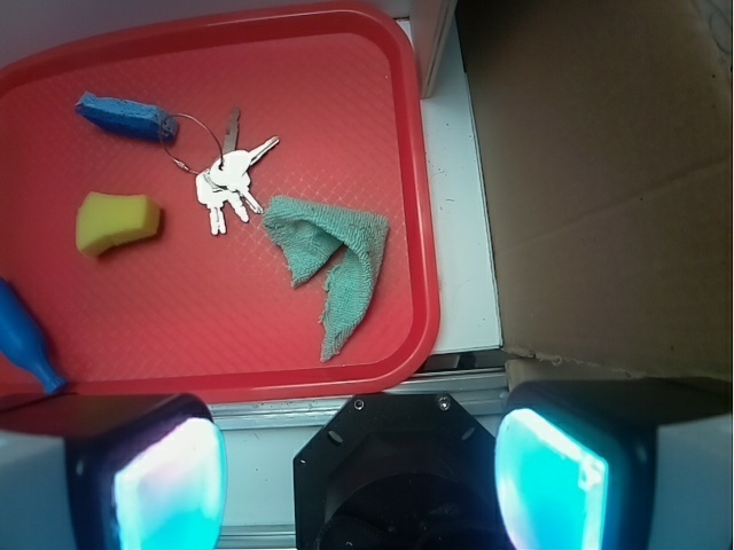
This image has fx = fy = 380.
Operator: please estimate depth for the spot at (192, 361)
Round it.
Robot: 29 cm
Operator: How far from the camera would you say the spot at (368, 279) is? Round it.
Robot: 27 cm
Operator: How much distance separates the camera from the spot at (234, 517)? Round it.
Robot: 28 cm
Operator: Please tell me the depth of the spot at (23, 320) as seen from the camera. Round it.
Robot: 28 cm
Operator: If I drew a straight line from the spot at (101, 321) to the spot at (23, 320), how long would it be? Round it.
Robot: 6 cm
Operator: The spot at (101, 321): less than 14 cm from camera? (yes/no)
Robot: no
